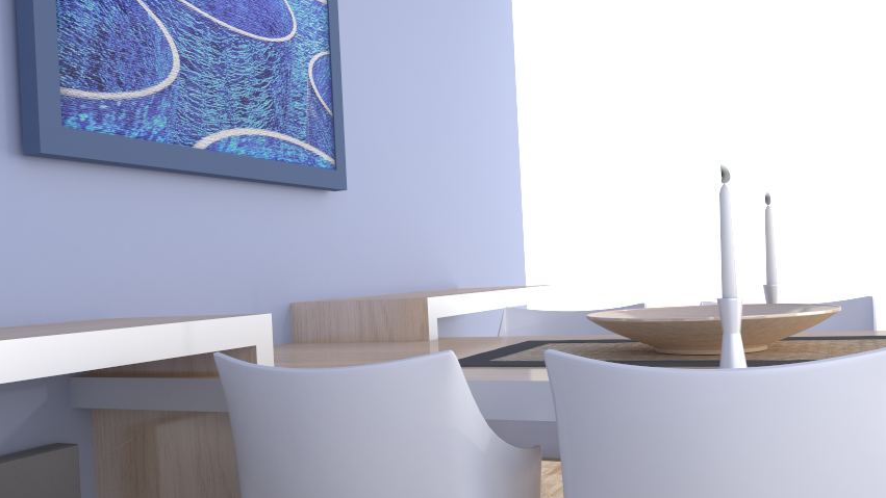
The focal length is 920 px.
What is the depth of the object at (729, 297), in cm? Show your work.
Opposite edges: (725, 167), (733, 368)
Real size ≈ 33.3 cm
Size in the image = sqrt((733 - 725)^2 + (368 - 167)^2) = 201 px
Distance = focal length * real size / size in the image = 920 * 33.3 / 201 = 152.4 cm
